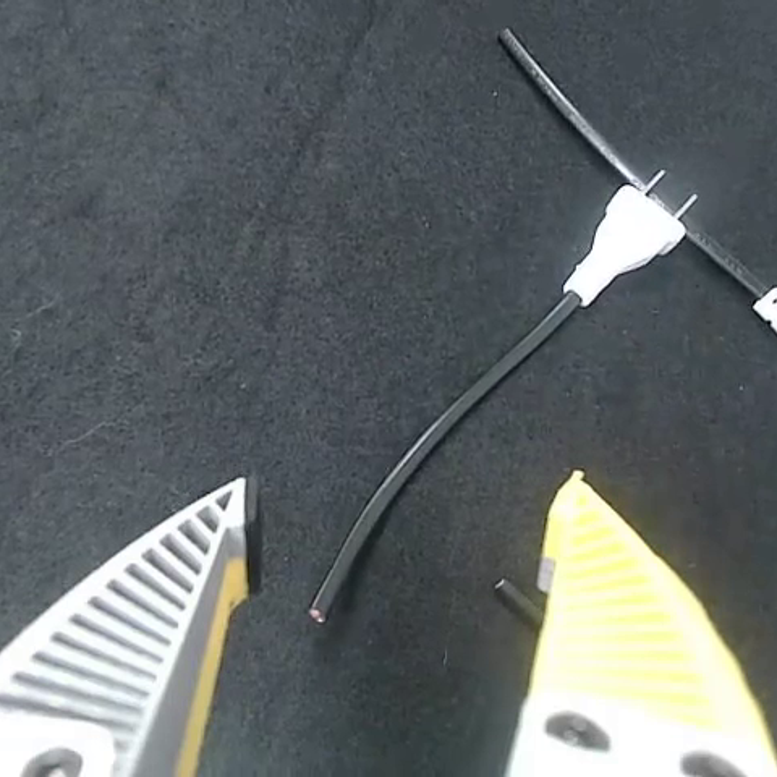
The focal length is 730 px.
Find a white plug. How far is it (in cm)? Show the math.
Pixel: (624, 243)
Opposite edges: (586, 305), (656, 204)
Size in the image = √((656 − 586)² + (305 − 204)²) = 123 px
True size ≈ 4.0 cm
Distance from the camera = focal length × true size ÷ size in the image = 730 × 4.0 ÷ 123 = 23.7 cm
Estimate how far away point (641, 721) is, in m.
0.07
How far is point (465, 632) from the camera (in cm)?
18.7
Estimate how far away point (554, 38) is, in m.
0.27
